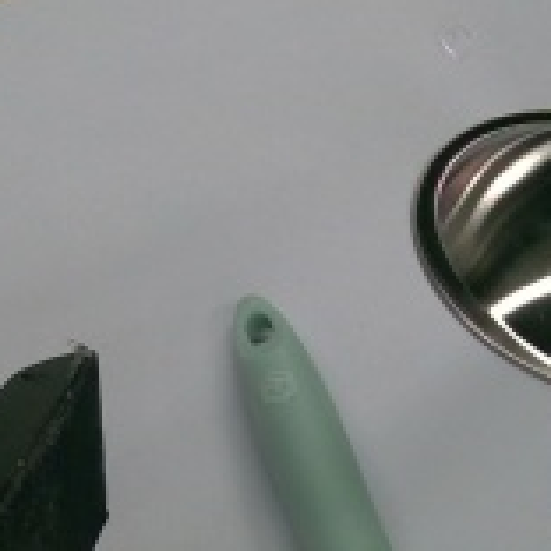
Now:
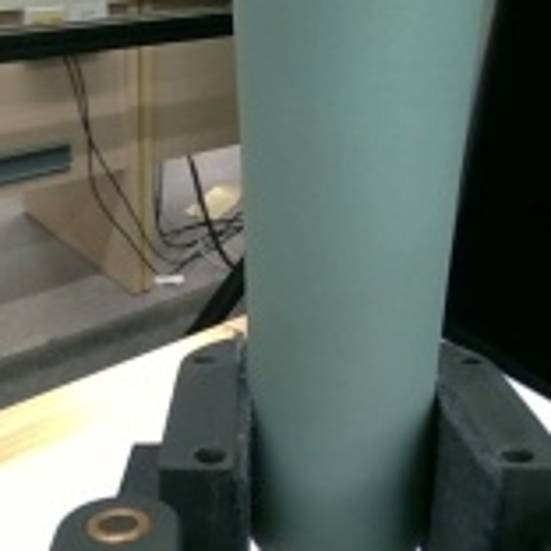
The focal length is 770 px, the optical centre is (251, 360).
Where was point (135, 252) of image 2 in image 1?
out of view
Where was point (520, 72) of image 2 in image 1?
out of view
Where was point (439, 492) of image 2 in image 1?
on the gripper
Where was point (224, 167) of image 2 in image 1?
out of view
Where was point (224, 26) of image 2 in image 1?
out of view
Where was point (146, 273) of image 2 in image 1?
out of view
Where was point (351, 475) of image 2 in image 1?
moved
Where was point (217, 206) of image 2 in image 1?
out of view
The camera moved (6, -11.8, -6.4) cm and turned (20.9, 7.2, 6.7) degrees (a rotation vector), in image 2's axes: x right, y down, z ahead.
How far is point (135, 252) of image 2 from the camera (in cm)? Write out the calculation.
Same point in image 1: out of view, so can't triangulate
Depth ≈ 176.2 cm
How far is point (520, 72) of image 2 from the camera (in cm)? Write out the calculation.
Same point in image 1: out of view, so can't triangulate
Depth ≈ 100.3 cm
